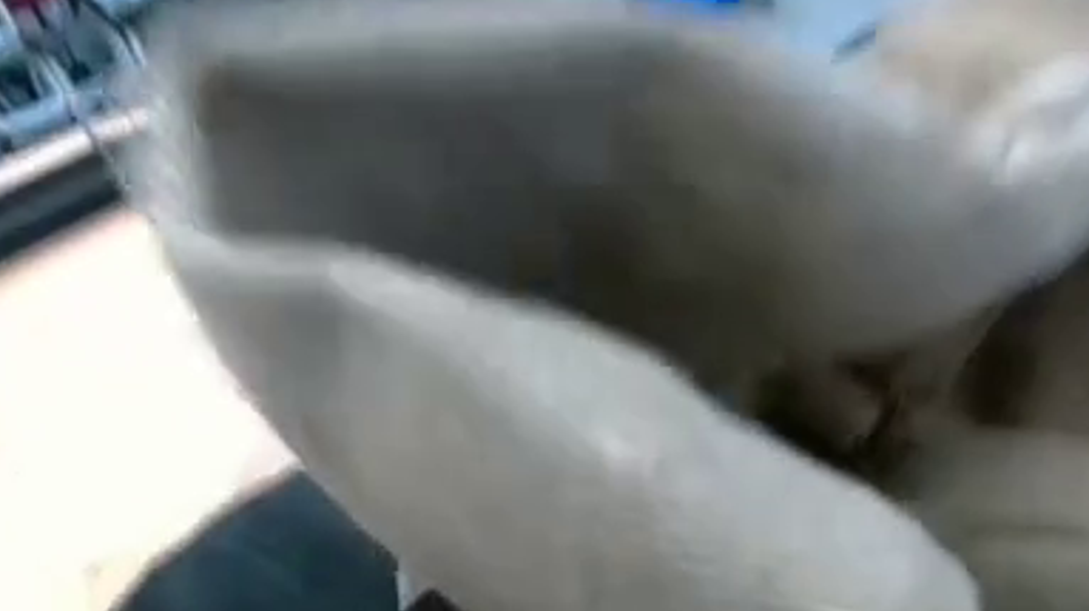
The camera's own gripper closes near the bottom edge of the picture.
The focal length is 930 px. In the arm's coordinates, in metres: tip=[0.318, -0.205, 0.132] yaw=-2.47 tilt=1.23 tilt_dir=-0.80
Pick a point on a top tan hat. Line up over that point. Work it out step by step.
Top tan hat: pixel (641, 481)
Where the gripper would land: below the picture
Error right in the picture ≈ 0.006 m
Error up in the picture ≈ -0.025 m, ignoring height (the point only appears above the landing spot because of the viewpoint)
Picture right, in the arm's axes = (cos(yaw), sin(yaw)) = (cos(-2.47), sin(-2.47)) = (-0.783, -0.622)
Picture up, in the arm's axes = (-sin(yaw), cos(yaw)) = (0.622, -0.783)
Move = error right × picture right + error up × picture up = 0.006 × (-0.783, -0.622) + (-0.025) × (0.622, -0.783) = (-0.020, 0.016) m
Target = tip + move = (0.318, -0.205) + (-0.020, 0.016) = (0.298, -0.189) m
Distance to move = √((-0.020)² + 0.016²) = 0.026 m
Lined up already (within 0.02 m)? 0.026 ≥ 0.02, so no
